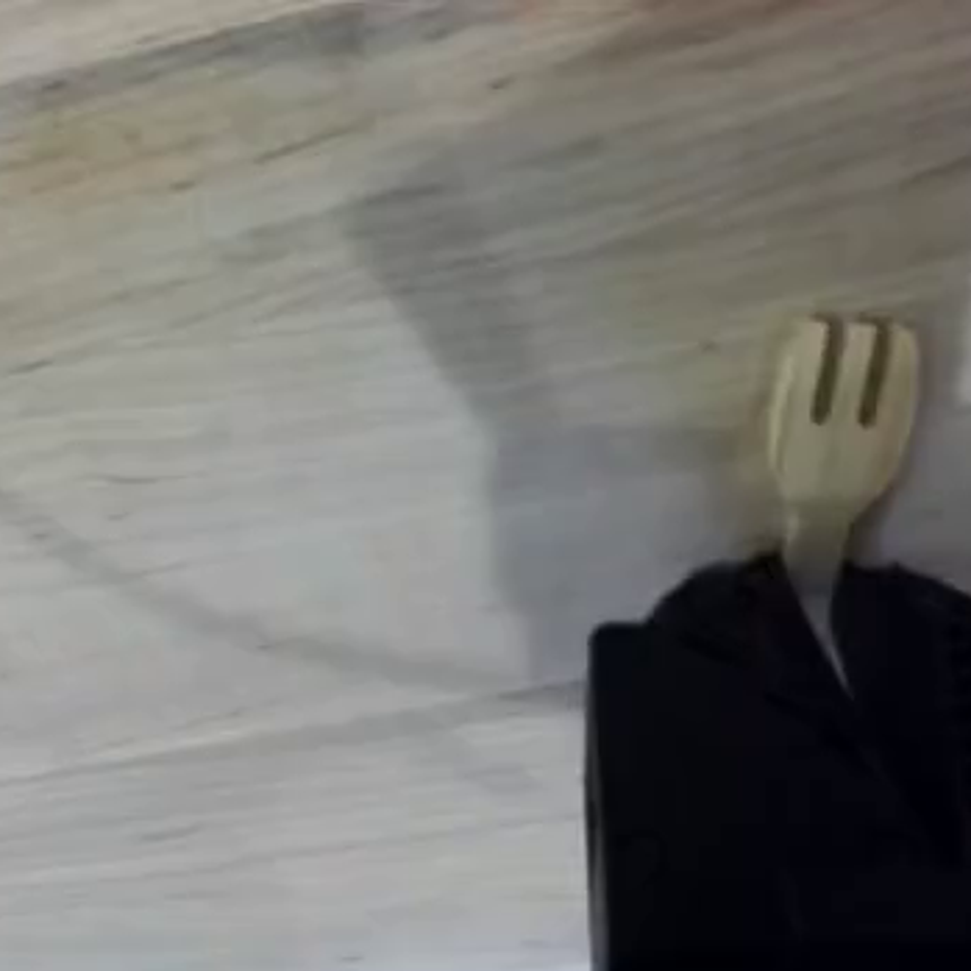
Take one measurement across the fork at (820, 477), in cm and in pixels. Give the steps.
True size ≈ 2.5 cm
Edge pixels: (767, 468), (890, 490)
Size in the image = √((890 - 767)² + (490 - 468)²) = 125 px
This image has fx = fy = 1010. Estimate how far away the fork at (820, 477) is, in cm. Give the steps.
Distance from the camera = focal length · true size / size in the image = 1010 · 2.5 / 125 = 20.2 cm
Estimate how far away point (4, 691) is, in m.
0.221
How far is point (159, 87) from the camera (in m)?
0.162
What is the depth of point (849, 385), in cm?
19.4
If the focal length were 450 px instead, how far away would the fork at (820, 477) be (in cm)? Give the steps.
Distance from the camera = focal length · true size / size in the image = 450 · 2.5 / 125 = 9.0 cm
